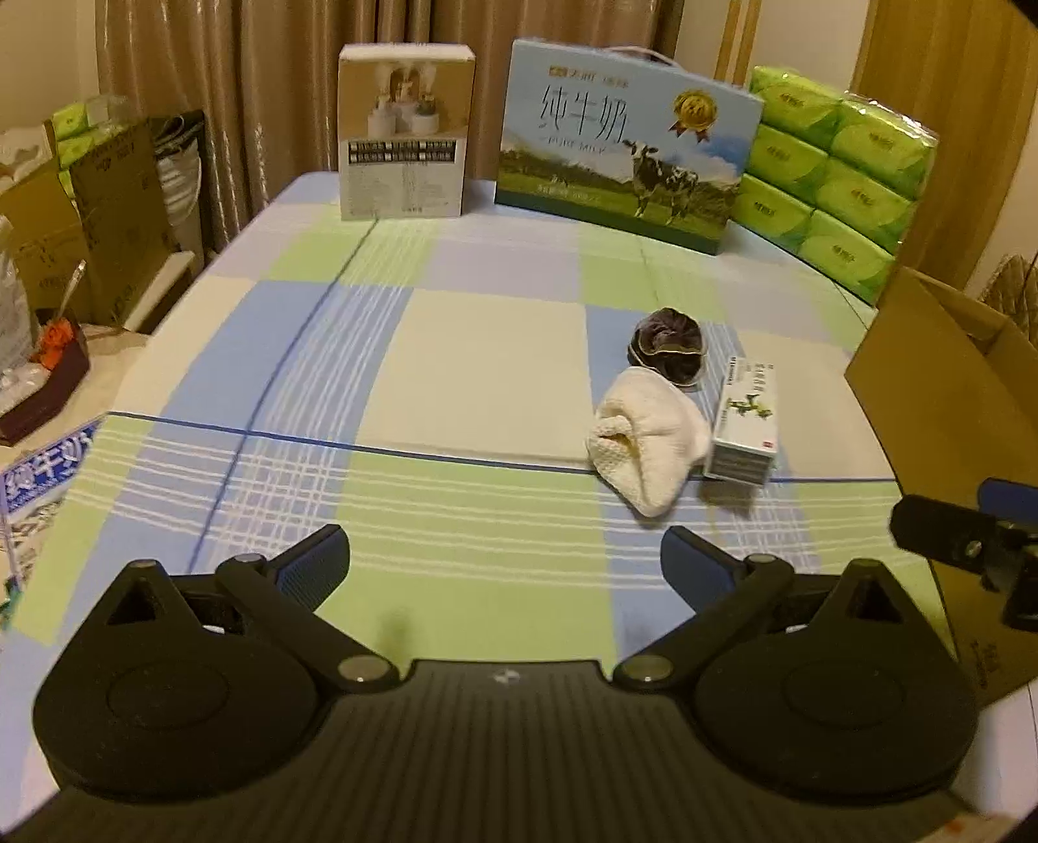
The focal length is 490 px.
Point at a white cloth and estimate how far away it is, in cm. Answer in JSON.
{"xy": [647, 437], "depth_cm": 25.1}
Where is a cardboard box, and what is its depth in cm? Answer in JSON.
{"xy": [120, 232], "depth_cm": 74.5}
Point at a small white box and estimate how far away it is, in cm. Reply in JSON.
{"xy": [744, 449], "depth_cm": 23.6}
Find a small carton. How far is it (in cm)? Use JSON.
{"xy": [405, 98], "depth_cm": 38.2}
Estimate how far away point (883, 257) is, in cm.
45.3
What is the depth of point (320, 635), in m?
0.067
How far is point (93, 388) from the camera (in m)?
0.612
